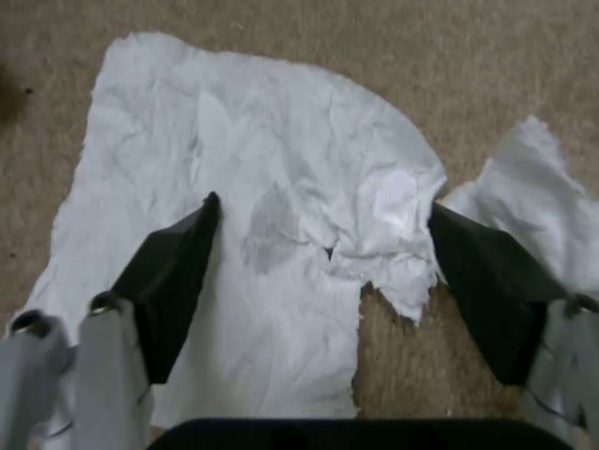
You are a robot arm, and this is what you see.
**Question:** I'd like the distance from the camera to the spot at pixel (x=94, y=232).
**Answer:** It's roughly 135 millimetres from the lens.

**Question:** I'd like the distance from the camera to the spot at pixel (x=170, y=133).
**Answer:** It's roughly 146 millimetres from the lens.

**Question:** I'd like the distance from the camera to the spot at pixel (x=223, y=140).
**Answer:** It's roughly 143 millimetres from the lens.

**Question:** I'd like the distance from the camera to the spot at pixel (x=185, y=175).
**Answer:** It's roughly 142 millimetres from the lens.

